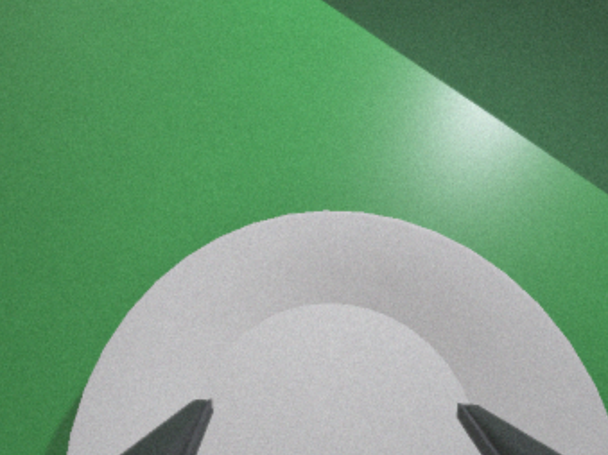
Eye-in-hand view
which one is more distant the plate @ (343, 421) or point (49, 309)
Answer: Point (49, 309) is further away.
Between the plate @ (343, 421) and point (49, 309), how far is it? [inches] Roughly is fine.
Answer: Estimated: 7 in.
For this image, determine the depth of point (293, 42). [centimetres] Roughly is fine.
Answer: About 36 cm.
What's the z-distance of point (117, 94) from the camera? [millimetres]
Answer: 331 mm from the camera.
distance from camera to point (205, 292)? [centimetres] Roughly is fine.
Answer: Looks like 22 cm.
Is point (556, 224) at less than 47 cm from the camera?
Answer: Yes.
